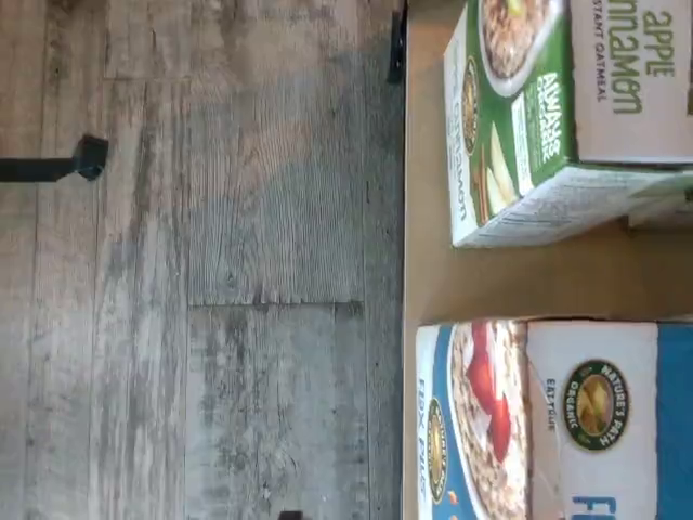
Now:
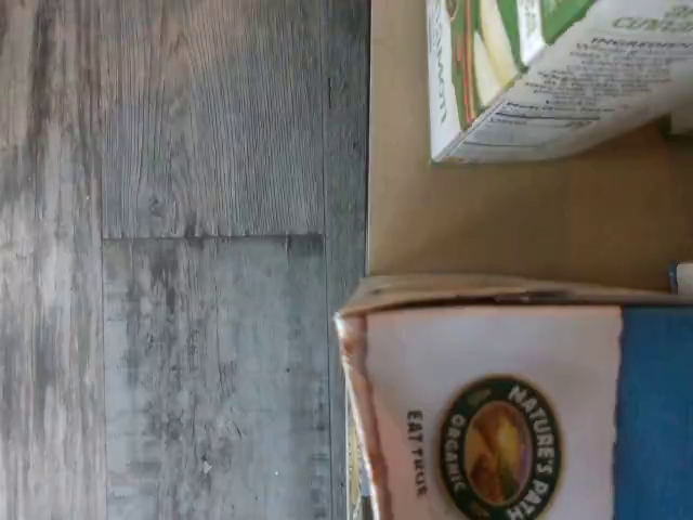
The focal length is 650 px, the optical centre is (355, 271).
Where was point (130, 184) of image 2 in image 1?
[211, 262]
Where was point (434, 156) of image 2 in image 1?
[455, 242]
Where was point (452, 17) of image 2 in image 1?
[470, 153]
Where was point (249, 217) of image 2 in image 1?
[304, 288]
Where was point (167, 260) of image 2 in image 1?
[238, 322]
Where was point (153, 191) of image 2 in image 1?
[229, 268]
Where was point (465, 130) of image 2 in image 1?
[480, 227]
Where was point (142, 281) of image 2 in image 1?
[218, 339]
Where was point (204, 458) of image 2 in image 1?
[265, 486]
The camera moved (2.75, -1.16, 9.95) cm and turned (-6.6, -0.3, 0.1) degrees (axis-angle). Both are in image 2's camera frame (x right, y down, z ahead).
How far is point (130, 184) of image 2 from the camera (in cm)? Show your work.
Same point in image 1: (211, 262)
Lens distortion: small
Corrected for the turn = (211, 262) rotated by (6.6, 0.3, -0.1) degrees = (213, 187)
Parallax in x = 213 − 130 = 83 px
Pixels from centre = 213 − 355 = -142 px
Depth = (focal length × move right − pixels from centre × move ahead) / parallax = (650 × 2.75 − (-142) × 9.95) / 83 = (1787.5 − (-1412.9)) / 83 = 3200.4 / 83 = 38.6 cm
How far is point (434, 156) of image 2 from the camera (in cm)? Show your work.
Same point in image 1: (455, 242)
Lens distortion: small
Corrected for the turn = (455, 242) rotated by (6.6, 0.3, -0.1) degrees = (460, 166)
Parallax in x = 460 − 434 = 26 px
Pixels from centre = 460 − 355 = 105 px
Depth = (focal length × move right − pixels from centre × move ahead) / parallax = (650 × 2.75 − 105 × 9.95) / 26 = (1787.5 − 1044.75) / 26 = 742.75 / 26 = 28.6 cm
